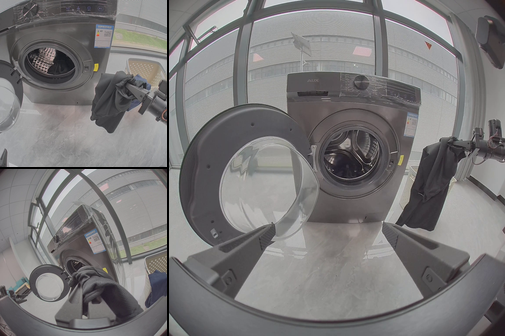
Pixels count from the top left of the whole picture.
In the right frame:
the point at 277,74 vs the open door near 248,175, which is further away
Options: the point at 277,74 | the open door near 248,175
=> the point at 277,74
Where along the depth axis is the point at 320,185, counting from the camera?
Options: 849 mm | 579 mm
=> 579 mm
When you look at this photo, can you tell me which of the two, the point at 294,230 or the point at 375,222, is positioned farther away from the camera that took it?
Options: the point at 375,222 | the point at 294,230
=> the point at 375,222
Which object, the point at 365,137 or the point at 419,125, has more distance to the camera?
Options: the point at 419,125 | the point at 365,137
=> the point at 419,125
What's the camera depth reading for the point at 331,129?
Options: 945 mm | 221 mm | 1953 mm | 457 mm
=> 457 mm
Work out how far the point at 375,222 is from the open door near 248,175.
Options: 2635 mm | 445 mm | 1457 mm | 806 mm
=> 806 mm
